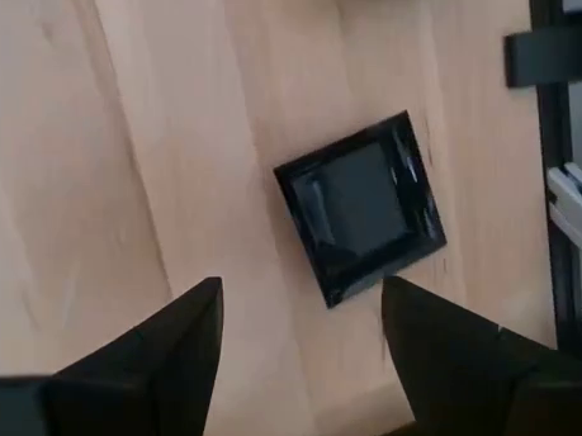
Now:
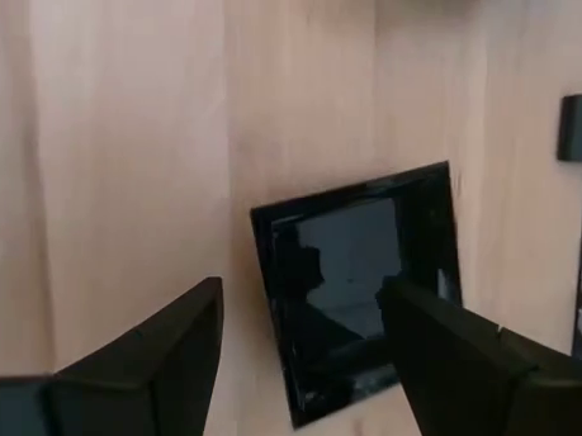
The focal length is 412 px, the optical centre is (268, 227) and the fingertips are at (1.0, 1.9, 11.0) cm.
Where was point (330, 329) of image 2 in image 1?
[346, 255]
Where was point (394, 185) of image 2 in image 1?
[373, 134]
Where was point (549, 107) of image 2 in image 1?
[493, 45]
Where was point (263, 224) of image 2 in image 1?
[284, 178]
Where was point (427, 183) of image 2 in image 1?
[396, 129]
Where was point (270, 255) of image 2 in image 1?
[295, 199]
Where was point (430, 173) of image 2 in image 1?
[396, 121]
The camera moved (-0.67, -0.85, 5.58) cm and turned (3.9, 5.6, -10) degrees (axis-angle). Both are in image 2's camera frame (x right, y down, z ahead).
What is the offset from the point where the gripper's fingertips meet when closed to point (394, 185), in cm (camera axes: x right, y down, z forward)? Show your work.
In image 1: (373, 134)
Lens distortion: small
Without the rotation = (373, 134) rotated by (-3.9, -5.6, 10) degrees = (342, 180)
Shift in x = 342 − 394 = -52 px
Pixels from centre = 342 − 268 = 74 px
Depth = (focal length × move right − pixels from centre × move ahead) ÷ shift = (412 × (-0.67) − 74 × 5.58) ÷ (-52) = (-276.04 − 412.92) ÷ (-52) = -688.96 ÷ (-52) = 13.2 cm
Right of the camera = (x − centre x) × depth ÷ focal length = (394 − 268) × 13.2 ÷ 412 = 4.0 cm
Down from the camera = (y − centre y) × depth ÷ focal length = (185 − 227) × 13.2 ÷ 412 = -1.3 cm
Offset = (right, down, depth) − fingertips = (4.0, -1.3, 13.2) − (1.0, 1.9, 11.0) = (3.0, -3.2, 2.2) cm
Between the fingers? no
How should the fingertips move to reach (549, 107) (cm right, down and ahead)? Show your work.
In image 1: (493, 45)
Lens distortion: small
Without the rotation = (493, 45) rotated by (-3.9, -5.6, 10) degrees = (462, 120)
Shift in x = 462 − 549 = -87 px
Pixels from centre = 462 − 268 = 194 px
Depth = (focal length × move right − pixels from centre × move ahead) ÷ shift = (412 × (-0.67) − 194 × 5.58) ÷ (-87) = (-276.04 − 1082.52) ÷ (-87) = -1358.56 ÷ (-87) = 15.6 cm
Right of the camera ≈ 10.8 cm
Down from the camera ≈ -4.6 cm
Offset = (right, down, depth) − fingertips = (10.8, -4.6, 15.6) − (1.0, 1.9, 11.0) = (9.8, -6.5, 4.6) cm
Between the fingers? no
